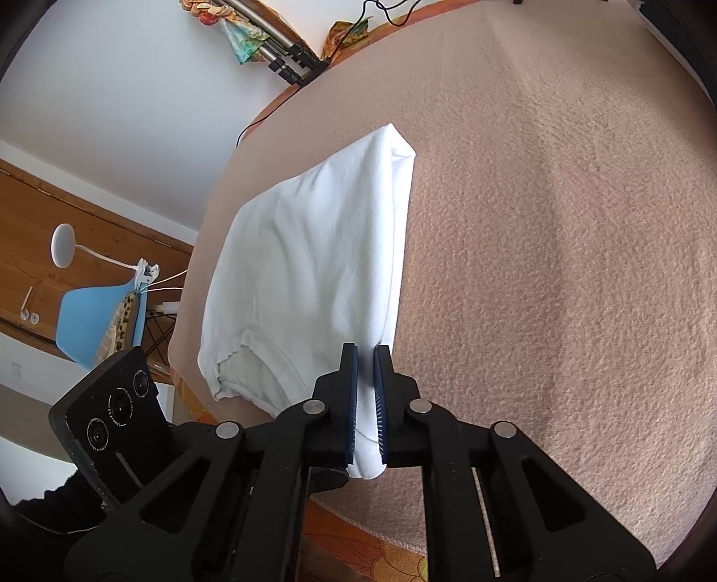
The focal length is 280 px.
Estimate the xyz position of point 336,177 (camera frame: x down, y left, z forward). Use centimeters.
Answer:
(-7.0, 1.5, 17.0)

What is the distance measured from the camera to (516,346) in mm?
105

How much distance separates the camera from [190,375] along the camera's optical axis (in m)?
0.342

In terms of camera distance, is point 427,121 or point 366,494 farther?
point 427,121

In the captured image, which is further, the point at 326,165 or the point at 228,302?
the point at 228,302

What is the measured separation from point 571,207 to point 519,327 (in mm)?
64

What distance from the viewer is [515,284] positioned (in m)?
0.112

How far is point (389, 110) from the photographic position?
0.209 metres

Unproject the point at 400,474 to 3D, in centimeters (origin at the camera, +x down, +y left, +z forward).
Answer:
(9.8, -2.1, 11.9)

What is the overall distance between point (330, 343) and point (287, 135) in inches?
13.20

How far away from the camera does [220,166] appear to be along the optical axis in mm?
848

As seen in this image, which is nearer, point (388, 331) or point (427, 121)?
point (388, 331)

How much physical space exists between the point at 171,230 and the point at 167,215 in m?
0.121

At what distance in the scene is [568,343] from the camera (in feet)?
0.293

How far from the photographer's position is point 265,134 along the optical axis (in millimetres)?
430

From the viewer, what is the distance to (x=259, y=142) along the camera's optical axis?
441mm

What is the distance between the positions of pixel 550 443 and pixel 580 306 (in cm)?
5.9

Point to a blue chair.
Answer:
(98,318)
